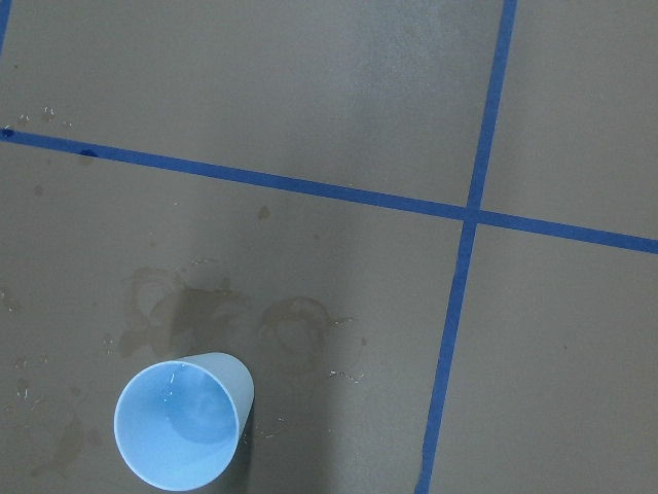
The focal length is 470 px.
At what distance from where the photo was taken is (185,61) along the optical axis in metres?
0.373

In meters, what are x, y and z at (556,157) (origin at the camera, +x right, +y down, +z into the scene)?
(0.168, -0.064, 0.349)

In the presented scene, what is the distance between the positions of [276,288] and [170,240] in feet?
0.301

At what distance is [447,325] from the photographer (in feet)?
1.156

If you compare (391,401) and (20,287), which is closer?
(391,401)

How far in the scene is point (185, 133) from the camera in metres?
0.371

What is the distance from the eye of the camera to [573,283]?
34.6 centimetres

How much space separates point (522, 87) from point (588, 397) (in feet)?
0.761

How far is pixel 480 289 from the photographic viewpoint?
351 mm

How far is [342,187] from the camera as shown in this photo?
0.361 m

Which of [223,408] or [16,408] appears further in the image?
[16,408]

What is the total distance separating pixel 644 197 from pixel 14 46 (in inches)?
19.80

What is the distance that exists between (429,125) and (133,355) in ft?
0.949

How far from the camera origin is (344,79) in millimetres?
362

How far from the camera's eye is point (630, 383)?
341mm

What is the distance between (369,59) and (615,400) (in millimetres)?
310

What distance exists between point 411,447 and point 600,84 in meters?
0.302

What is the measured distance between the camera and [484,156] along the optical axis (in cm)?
35.3

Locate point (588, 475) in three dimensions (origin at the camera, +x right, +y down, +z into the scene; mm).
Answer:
(188, 167, 342)

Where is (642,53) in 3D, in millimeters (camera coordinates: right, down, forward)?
(229, -141, 346)

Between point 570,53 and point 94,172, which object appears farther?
point 94,172
